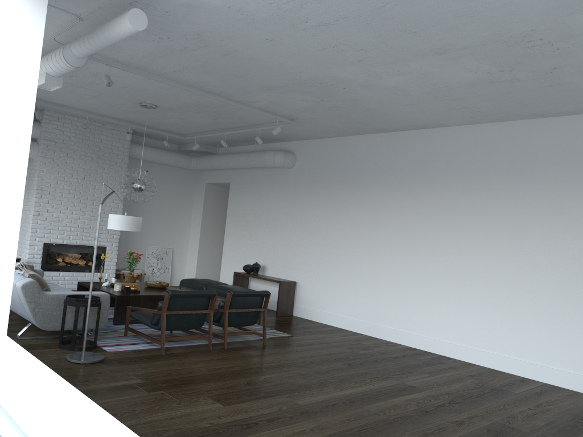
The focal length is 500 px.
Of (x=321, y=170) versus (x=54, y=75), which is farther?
(x=321, y=170)

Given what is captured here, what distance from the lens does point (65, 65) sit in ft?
15.0

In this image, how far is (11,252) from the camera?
128 inches

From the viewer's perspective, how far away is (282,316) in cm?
892

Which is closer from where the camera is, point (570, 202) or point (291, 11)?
point (291, 11)

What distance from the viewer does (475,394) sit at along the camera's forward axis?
17.0 feet

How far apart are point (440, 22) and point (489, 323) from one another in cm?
412

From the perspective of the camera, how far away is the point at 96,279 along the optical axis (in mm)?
9762

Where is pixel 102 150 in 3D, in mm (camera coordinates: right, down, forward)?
(-3642, -1313, 9743)

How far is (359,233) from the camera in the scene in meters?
8.24

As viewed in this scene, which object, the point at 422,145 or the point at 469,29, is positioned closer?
the point at 469,29

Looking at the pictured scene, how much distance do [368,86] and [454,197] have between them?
2.26 m

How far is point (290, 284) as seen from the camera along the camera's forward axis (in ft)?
29.6

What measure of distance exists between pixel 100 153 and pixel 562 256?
8.01 m

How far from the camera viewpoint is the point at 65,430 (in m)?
1.93

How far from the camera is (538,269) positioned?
619 centimetres

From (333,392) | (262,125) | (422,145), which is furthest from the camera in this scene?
(262,125)

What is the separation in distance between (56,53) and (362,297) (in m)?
5.52

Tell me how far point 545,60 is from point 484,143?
238 cm

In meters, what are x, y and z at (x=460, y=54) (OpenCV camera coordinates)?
(1.54, -1.49, 4.59)

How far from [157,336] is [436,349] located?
12.4 ft

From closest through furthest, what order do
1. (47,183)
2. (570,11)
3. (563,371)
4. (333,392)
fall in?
(570,11) < (333,392) < (563,371) < (47,183)

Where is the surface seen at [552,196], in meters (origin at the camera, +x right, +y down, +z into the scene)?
(3.18, -0.27, 6.16)
